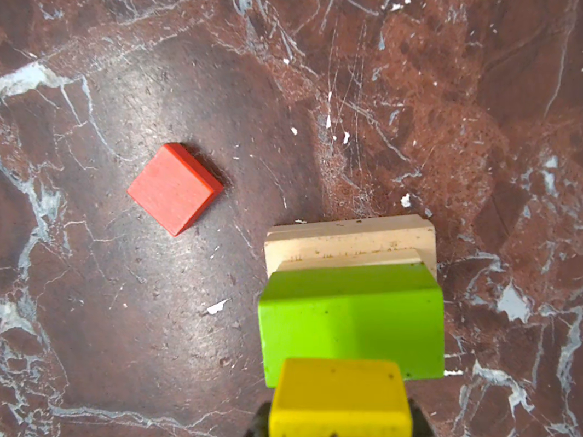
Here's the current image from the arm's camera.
- How far is the green bar located at (351, 327) away from the yellow block located at (336, 407)?
A: 122 millimeters
B: 43 millimeters
C: 204 millimeters
D: 72 millimeters
- B
- I want to know how far the pale planks located at (351, 238) is from the spot at (567, 251).
A: 959 millimeters
B: 476 millimeters
C: 236 millimeters
D: 117 millimeters
- D
- Compute the depth of the pale planks located at (351, 238) in camera coordinates.
A: 90 millimeters
B: 161 millimeters
C: 50 millimeters
- B
- If I drew a straight line from the spot at (398, 149) to the spot at (130, 344), how long would it be?
A: 302 millimeters
B: 59 millimeters
C: 102 millimeters
D: 175 millimeters
- D
- Find the distance between the spot at (130, 344) and the camera.
A: 389 millimeters
B: 218 millimeters
C: 696 millimeters
- B
- Quick one: depth of the green bar located at (351, 327)?
A: 210 millimeters
B: 120 millimeters
- B
- The spot at (567, 251) is less than 430 millimeters from camera, true?
A: Yes
B: No
- A
